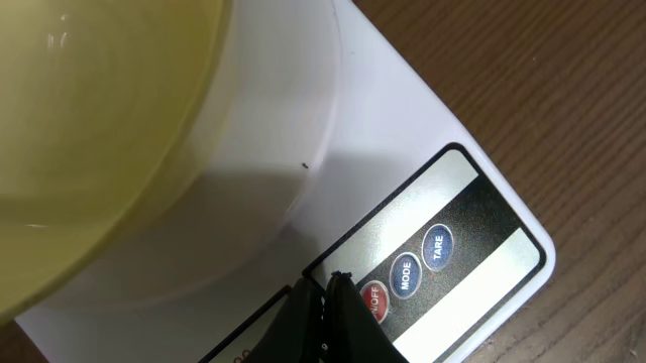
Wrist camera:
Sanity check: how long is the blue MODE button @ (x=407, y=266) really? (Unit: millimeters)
15 millimetres
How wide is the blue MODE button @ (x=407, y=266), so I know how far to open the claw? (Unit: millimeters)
11 millimetres
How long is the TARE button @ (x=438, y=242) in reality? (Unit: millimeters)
16 millimetres
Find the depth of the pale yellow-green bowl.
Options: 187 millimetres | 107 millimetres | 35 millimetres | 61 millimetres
107 millimetres
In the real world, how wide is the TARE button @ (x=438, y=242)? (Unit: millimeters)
11 millimetres
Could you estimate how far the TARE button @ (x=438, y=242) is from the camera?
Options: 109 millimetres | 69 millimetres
109 millimetres
